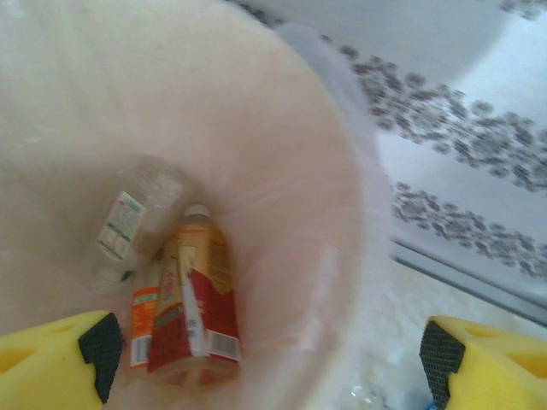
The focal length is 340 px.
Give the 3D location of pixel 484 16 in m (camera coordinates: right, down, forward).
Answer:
(0.146, -0.129, 0.224)

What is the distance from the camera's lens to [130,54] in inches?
8.21

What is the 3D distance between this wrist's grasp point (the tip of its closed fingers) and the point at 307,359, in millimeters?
45

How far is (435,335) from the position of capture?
0.087 m

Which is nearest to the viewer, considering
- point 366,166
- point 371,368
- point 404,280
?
point 366,166

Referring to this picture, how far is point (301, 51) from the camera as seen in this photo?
0.582ft

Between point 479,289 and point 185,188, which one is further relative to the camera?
point 479,289

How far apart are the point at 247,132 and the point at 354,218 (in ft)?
0.422

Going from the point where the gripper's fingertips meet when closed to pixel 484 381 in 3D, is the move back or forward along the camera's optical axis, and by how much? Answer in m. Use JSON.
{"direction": "back", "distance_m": 0.025}

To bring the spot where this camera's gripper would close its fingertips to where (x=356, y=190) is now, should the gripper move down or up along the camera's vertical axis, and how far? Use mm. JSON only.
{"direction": "up", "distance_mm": 42}

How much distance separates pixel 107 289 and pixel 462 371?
13.31 inches

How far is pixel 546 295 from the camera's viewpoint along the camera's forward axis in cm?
45.5

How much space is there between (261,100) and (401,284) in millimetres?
338

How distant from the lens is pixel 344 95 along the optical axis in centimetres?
17.0

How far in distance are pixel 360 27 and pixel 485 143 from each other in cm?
15.6

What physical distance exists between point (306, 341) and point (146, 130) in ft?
0.671

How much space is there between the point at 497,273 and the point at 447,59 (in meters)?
0.345

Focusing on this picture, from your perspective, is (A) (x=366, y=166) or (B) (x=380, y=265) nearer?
(B) (x=380, y=265)

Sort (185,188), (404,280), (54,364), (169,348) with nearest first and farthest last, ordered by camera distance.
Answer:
(54,364), (169,348), (185,188), (404,280)

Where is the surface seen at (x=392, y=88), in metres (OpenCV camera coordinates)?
(0.110, -0.105, 0.295)

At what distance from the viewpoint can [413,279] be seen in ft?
1.484

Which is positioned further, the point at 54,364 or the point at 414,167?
the point at 414,167

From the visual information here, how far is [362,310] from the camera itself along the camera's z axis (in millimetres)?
122

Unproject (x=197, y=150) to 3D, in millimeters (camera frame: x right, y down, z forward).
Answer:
(-59, -47, 280)

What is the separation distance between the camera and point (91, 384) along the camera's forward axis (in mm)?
80

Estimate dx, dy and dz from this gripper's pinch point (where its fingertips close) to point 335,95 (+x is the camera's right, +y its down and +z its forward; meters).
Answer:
(0.034, -0.092, 0.077)

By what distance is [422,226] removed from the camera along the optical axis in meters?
0.442
